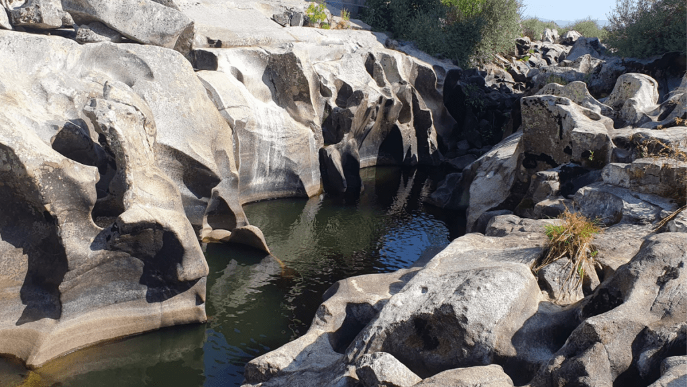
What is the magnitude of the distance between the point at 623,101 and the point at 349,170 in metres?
9.85

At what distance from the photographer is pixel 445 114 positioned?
28.1 m

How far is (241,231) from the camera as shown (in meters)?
13.8

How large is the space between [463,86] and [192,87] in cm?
1810

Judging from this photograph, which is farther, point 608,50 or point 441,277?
point 608,50

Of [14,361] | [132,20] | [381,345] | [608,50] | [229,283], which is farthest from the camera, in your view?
[608,50]

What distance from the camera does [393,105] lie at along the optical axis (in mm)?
23844

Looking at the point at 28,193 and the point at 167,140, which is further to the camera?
the point at 167,140

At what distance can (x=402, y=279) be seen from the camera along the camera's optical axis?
9.32 m

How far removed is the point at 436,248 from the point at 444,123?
51.2 ft

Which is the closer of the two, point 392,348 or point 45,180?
point 392,348

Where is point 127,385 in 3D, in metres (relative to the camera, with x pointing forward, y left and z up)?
(8.28, 3.39, -3.01)

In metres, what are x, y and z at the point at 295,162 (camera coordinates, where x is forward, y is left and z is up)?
(18.59, 1.69, 1.08)

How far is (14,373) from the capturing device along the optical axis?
817cm

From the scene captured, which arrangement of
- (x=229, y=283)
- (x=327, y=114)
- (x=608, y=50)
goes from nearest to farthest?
(x=229, y=283) → (x=327, y=114) → (x=608, y=50)

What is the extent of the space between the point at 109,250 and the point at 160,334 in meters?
1.81

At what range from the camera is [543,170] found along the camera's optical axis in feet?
46.3

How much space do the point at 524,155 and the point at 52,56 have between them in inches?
474

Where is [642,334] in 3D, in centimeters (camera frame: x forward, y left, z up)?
(538, -305, -144)

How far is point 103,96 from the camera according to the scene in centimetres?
1129

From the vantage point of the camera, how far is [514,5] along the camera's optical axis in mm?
32250

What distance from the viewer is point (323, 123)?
21641 mm

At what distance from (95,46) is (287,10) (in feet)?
46.4
